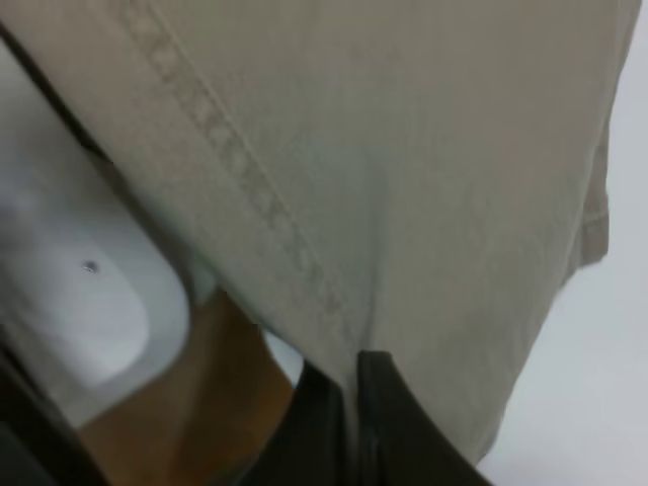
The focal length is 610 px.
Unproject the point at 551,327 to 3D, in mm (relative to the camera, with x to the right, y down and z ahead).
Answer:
(110, 41, 305)

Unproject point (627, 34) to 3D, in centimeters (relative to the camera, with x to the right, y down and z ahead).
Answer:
(12.9, -8.9, 26.6)

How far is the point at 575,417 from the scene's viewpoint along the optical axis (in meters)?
0.316

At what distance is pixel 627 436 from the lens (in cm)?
31.7

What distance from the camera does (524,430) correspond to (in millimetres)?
319

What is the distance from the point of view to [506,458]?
1.063 ft

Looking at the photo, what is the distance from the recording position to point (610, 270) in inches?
11.70

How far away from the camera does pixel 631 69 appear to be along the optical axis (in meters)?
0.274

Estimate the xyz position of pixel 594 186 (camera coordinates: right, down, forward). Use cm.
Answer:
(12.4, -2.6, 28.7)

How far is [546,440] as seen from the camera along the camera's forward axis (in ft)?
1.050

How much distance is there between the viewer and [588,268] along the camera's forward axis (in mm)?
297

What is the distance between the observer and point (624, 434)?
0.317 metres
